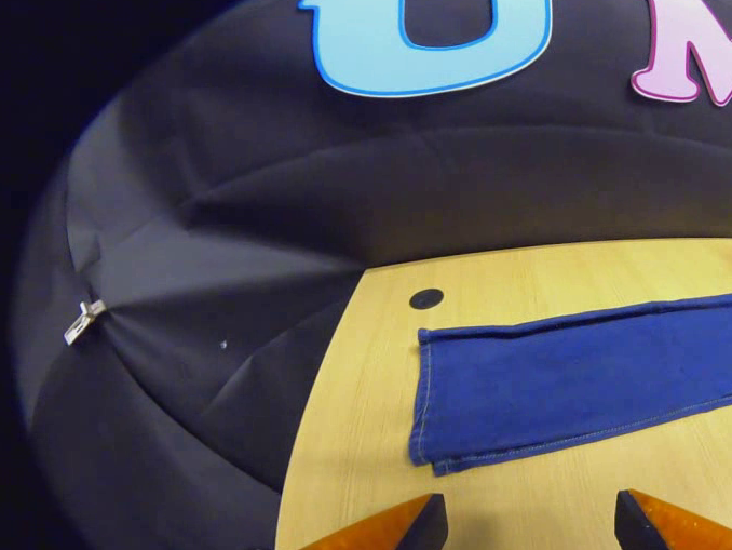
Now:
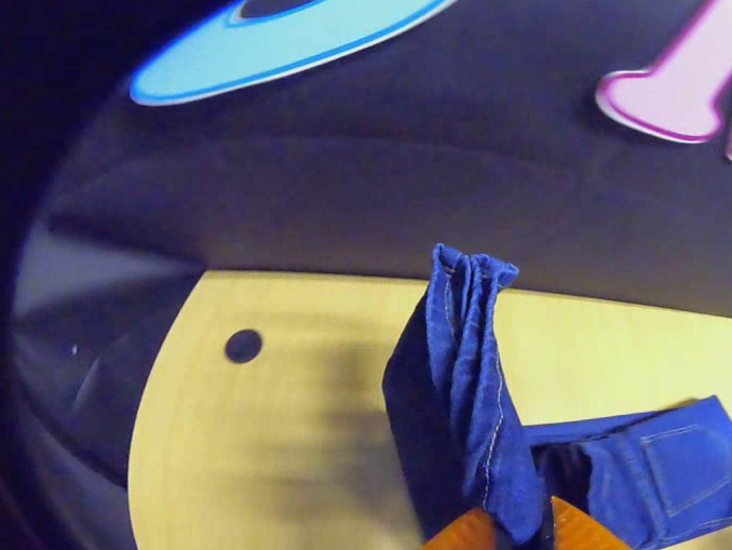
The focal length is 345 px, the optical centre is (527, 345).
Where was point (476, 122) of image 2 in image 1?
[576, 112]
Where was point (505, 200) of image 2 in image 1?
[603, 159]
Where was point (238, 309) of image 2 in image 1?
[407, 280]
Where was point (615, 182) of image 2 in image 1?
[662, 136]
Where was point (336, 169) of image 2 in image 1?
[495, 150]
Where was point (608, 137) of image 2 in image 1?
[648, 107]
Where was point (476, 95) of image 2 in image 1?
[572, 97]
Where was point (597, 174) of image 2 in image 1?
[650, 133]
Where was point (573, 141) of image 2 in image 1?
[630, 115]
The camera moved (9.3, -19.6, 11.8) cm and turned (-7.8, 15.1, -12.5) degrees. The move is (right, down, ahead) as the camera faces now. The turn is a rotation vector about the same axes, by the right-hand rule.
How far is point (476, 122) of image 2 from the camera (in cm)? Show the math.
Same point in image 1: (576, 112)
Lens distortion: too large to triangulate
Depth: about 20.8 cm
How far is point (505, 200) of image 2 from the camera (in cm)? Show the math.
Same point in image 1: (603, 159)
Lens distortion: too large to triangulate
Depth: about 29.9 cm
